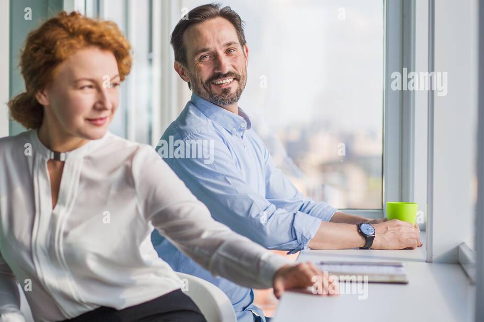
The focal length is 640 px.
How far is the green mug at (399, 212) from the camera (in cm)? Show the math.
Opposite edges: (385, 212), (417, 212)
Real size ≈ 9.2 cm
Size in pixels = 417 - 385 = 32 px
Distance = focal length · real size / size in pixels = 640 · 9.2 / 32 = 184.0 cm
